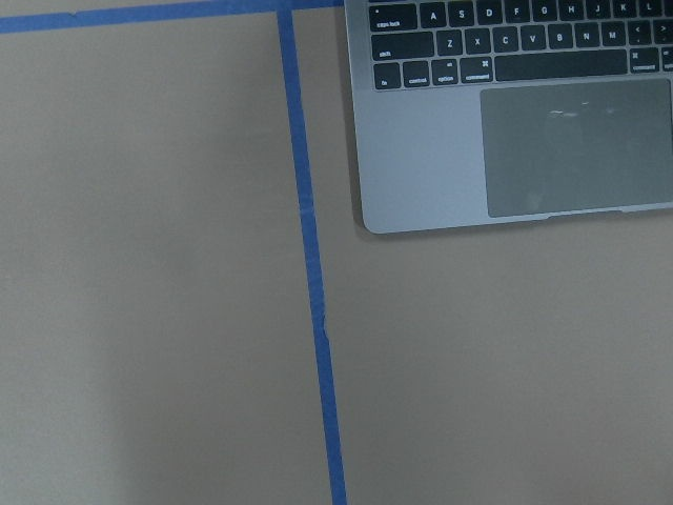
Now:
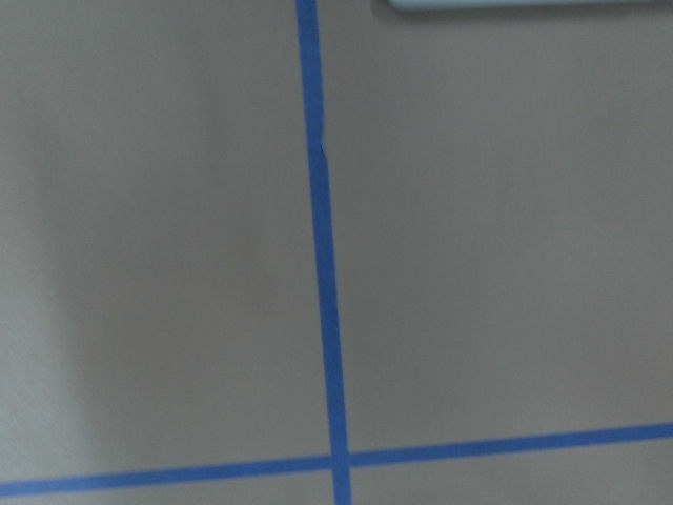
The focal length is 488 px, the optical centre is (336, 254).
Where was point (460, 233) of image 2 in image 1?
[432, 411]
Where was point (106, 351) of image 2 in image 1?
out of view
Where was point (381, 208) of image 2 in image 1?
[374, 398]
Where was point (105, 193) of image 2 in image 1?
[174, 400]
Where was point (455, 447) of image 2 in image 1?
out of view
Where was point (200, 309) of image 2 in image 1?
[242, 483]
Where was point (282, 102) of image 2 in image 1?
[301, 329]
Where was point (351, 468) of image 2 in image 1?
out of view
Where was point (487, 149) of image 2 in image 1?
[446, 351]
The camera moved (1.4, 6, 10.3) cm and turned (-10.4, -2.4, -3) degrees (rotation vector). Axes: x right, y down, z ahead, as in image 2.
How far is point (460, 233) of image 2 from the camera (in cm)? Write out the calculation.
In image 1: (432, 411)
Lens distortion: small
Corrected for the turn = (432, 411) rotated by (10.4, 2.4, 3) degrees = (443, 324)
Parallax in y = 324 - 233 = 91 px
Pixels from centre = 324 - 254 = 70 px
Depth = (focal length * move down - pixels from centre * move ahead) / parallax = (488 * 6 - 70 * 10.3) / 91 = (2928 - 721) / 91 = 2207 / 91 = 24.3 cm
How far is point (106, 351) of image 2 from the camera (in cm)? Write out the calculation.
In image 1: out of view, so can't triangulate
Depth: about 25.2 cm
